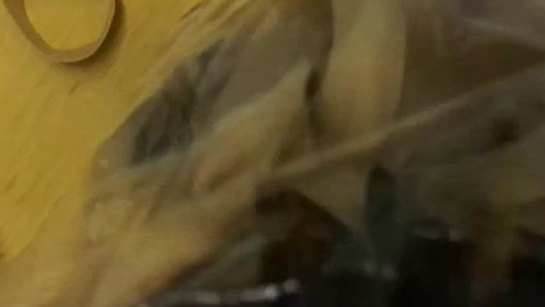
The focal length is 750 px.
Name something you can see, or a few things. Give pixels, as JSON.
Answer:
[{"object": "bag", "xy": [474, 92]}]

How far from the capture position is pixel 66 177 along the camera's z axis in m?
0.311

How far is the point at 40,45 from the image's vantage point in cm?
28.2

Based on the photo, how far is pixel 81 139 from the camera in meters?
0.303

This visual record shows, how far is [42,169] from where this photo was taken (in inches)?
12.21

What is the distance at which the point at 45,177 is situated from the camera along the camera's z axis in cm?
31.2

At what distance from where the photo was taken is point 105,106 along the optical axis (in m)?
0.296

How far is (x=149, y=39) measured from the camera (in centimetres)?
28.3
